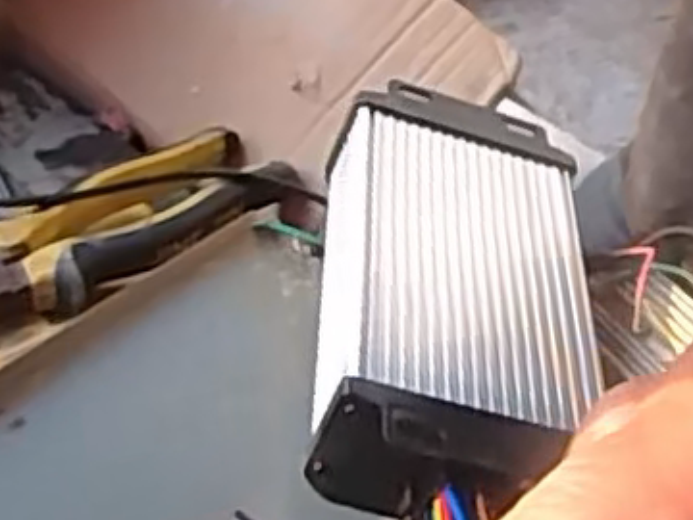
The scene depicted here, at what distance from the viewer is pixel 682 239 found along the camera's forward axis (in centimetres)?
43.9

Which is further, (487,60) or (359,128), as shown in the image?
(487,60)

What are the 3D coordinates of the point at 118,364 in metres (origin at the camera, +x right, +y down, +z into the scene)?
(-0.077, 0.036, 0.420)

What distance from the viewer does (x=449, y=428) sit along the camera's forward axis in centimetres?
34.4

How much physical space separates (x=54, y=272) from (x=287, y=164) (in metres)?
0.122

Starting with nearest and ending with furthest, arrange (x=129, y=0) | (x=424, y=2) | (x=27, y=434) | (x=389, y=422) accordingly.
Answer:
(x=389, y=422) < (x=27, y=434) < (x=424, y=2) < (x=129, y=0)

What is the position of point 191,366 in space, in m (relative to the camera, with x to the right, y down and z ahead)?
(-0.054, 0.037, 0.433)

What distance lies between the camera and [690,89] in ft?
1.160

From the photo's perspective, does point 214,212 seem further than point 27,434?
Yes

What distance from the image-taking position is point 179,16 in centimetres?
60.6

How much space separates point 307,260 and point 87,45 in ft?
0.738

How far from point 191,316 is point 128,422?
48mm

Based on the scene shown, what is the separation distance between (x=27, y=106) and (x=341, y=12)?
6.40 inches

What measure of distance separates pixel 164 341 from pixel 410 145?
112 mm

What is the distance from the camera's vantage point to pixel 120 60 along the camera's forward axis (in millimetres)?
612

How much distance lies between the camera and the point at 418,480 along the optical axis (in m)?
0.359

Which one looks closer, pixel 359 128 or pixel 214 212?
pixel 359 128

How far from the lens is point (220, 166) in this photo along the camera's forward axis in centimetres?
53.6

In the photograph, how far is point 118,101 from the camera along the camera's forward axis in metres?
0.608

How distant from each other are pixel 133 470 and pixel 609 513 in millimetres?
216

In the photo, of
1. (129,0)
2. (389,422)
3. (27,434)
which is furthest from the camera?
(129,0)

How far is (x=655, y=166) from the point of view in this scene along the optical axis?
0.400 m

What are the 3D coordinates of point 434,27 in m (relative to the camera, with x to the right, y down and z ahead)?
(0.040, -0.105, 0.554)
